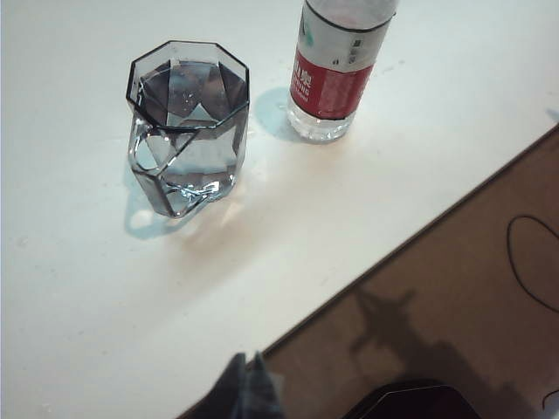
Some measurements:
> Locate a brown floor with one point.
(454, 305)
